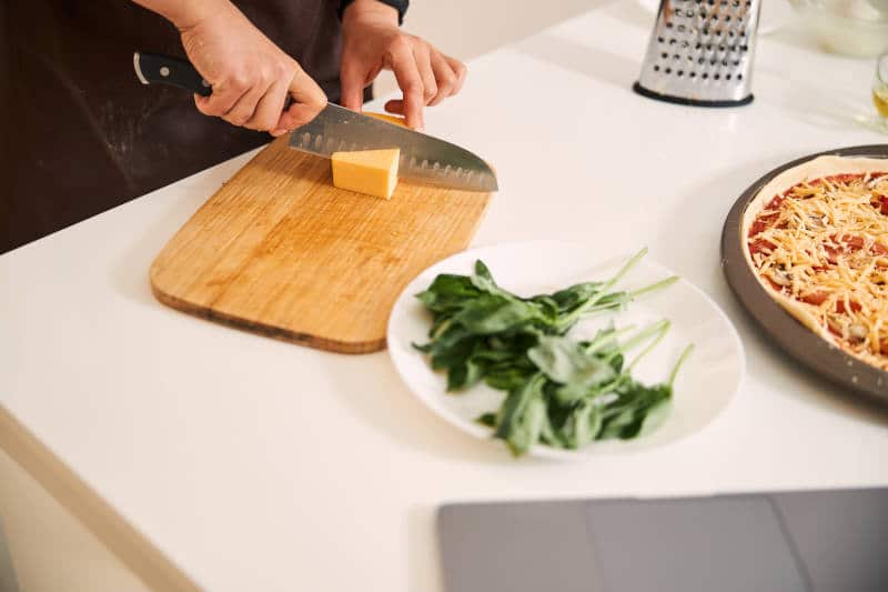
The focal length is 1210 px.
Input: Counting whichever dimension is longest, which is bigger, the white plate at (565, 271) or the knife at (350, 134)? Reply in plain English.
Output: Looks like the knife.
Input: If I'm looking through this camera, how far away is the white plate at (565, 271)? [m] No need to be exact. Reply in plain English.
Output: Somewhere near 0.90 m.
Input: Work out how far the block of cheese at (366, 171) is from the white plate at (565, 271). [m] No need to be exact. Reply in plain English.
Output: About 0.19 m.
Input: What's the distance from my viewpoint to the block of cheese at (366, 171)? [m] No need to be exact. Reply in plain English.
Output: That's 0.97 m.
